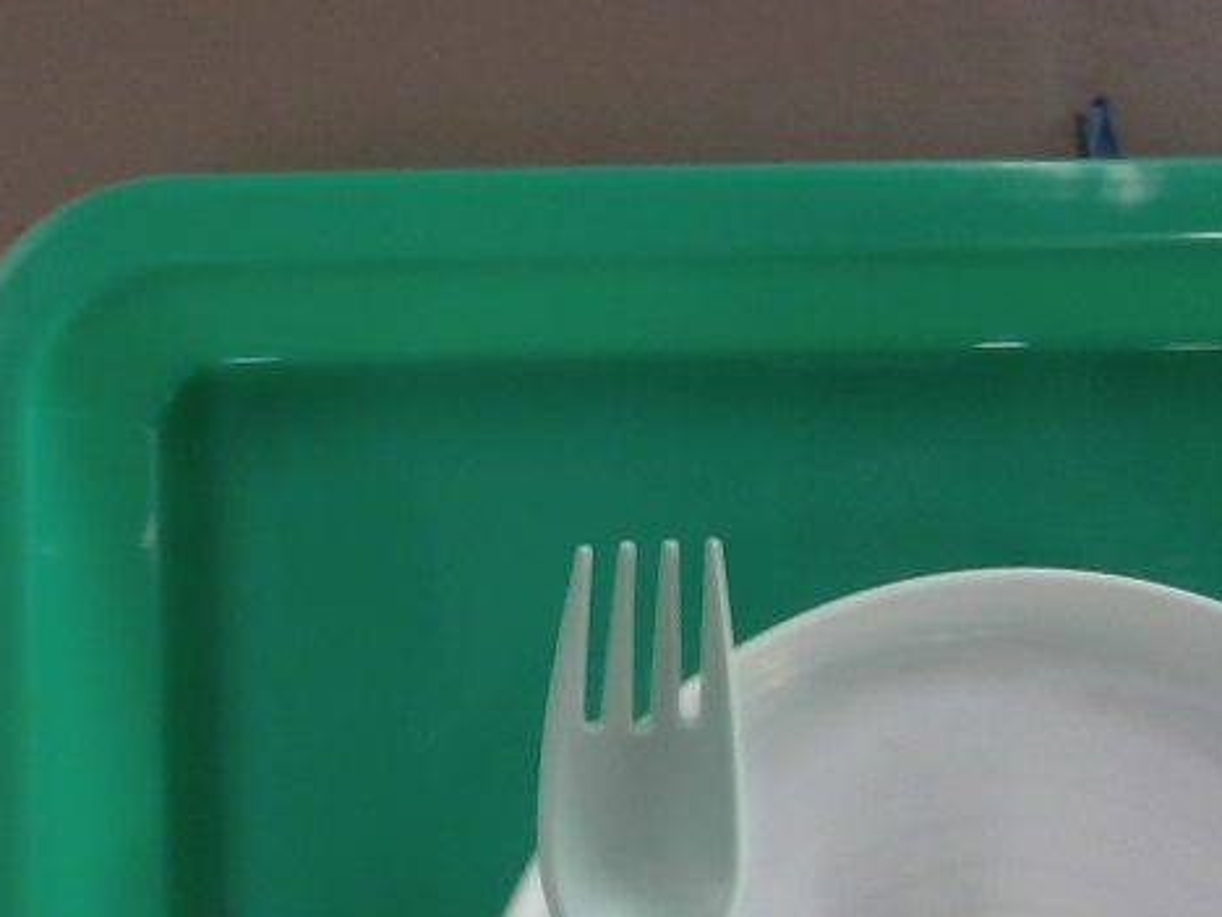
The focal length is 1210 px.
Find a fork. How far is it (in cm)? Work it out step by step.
Location: (643, 745)
Edge pixels: (539, 812), (737, 812)
Apparent size = 737 - 539 = 198 px
Physical size: about 2.4 cm
Depth = focal length * physical size / apparent size = 1210 * 2.4 / 198 = 14.7 cm
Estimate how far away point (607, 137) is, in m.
0.224
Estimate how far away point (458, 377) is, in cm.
21.5
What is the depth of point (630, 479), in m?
0.215
